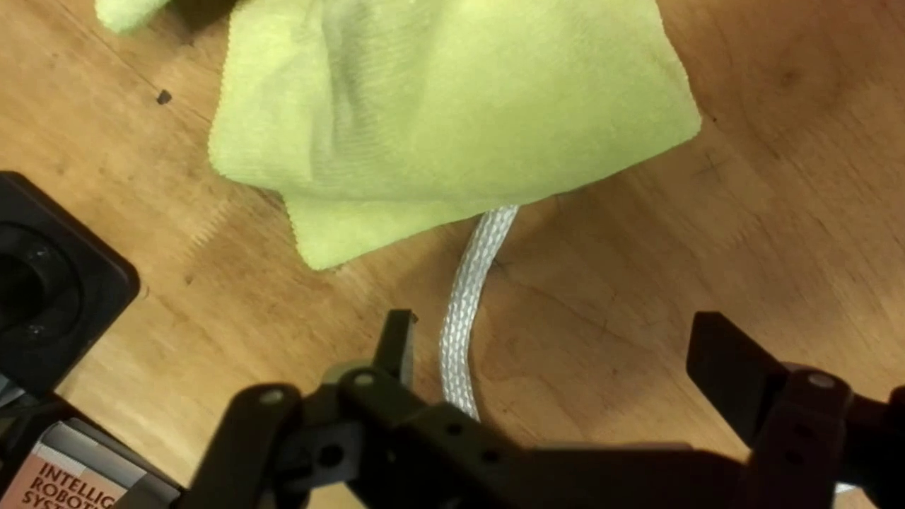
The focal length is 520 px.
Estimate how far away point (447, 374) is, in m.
0.238
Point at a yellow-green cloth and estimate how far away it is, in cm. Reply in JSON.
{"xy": [419, 112], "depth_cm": 14.6}
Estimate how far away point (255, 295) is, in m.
0.236
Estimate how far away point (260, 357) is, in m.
0.244
